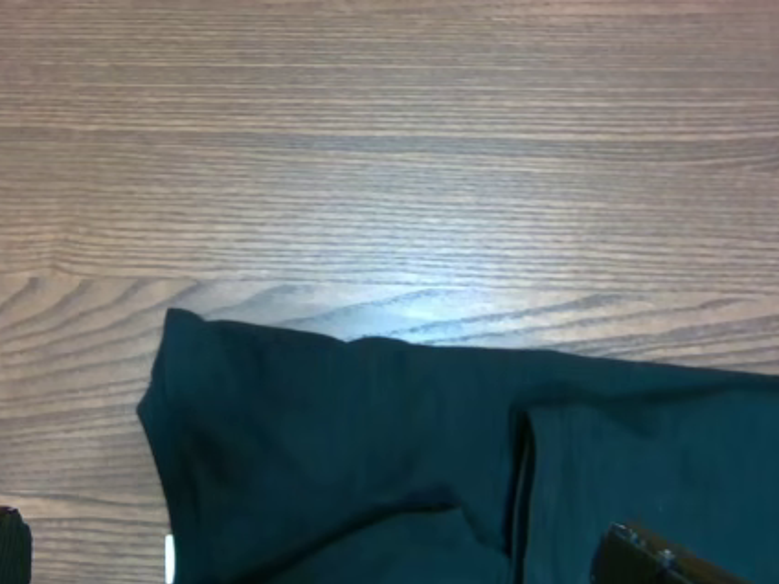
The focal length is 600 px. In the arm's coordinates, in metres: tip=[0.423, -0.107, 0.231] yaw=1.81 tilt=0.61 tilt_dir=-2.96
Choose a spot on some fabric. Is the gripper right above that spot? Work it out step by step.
Fabric: at (401, 478)
Spot straight below the gripper: (298, 460)
Gap right in the picture ≈ 0.055 m
Gap up in the picture ≈ -0.009 m
Picture right, in the arm's axes = (cos(yaw), sin(yaw)) = (cos(1.81), sin(1.81)) = (-0.237, 0.972)
Picture up, in the arm's axes = (-sin(yaw), cos(yaw)) = (-0.972, -0.237)
Move = gap right × picture right + gap up × picture up = 0.055 × (-0.237, 0.972) + (-0.009) × (-0.972, -0.237) = (-0.004, 0.056) m
Target = tip + move = (0.423, -0.107) + (-0.004, 0.056) = (0.419, -0.051) m
Distance to move = √((-0.004)² + 0.056²) = 0.056 m
Lined up (within 0.02 m)? 0.056 ≥ 0.02, so no
